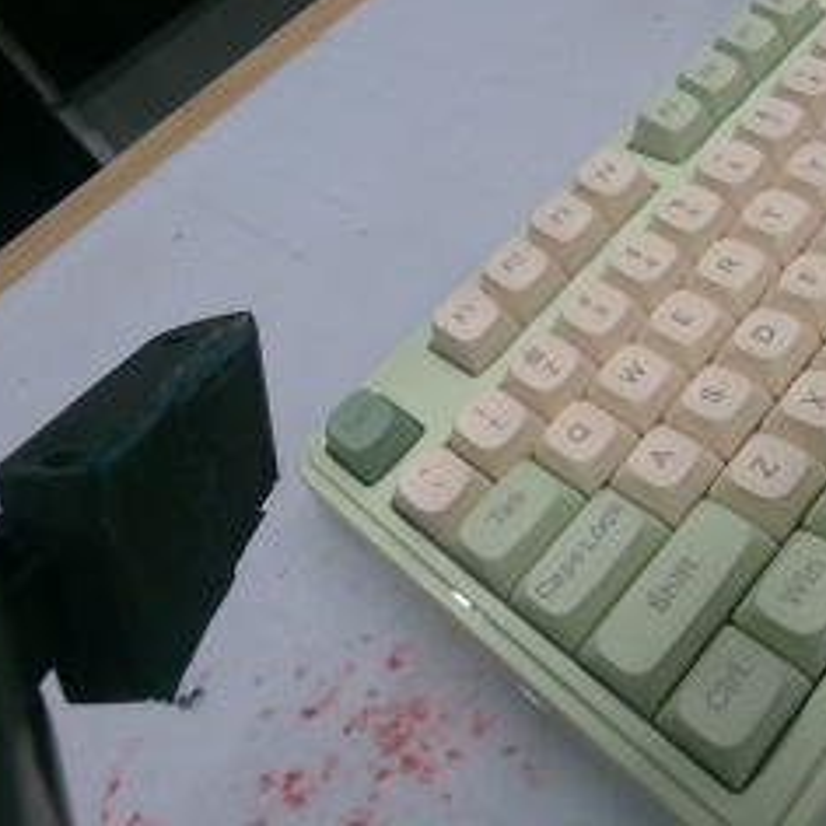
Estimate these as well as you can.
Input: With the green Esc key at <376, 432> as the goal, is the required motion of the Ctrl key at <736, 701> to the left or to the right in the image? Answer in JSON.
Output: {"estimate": "left"}
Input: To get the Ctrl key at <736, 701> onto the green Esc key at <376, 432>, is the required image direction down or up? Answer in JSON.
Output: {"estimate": "up"}
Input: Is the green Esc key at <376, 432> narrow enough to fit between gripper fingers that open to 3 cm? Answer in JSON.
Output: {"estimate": true}
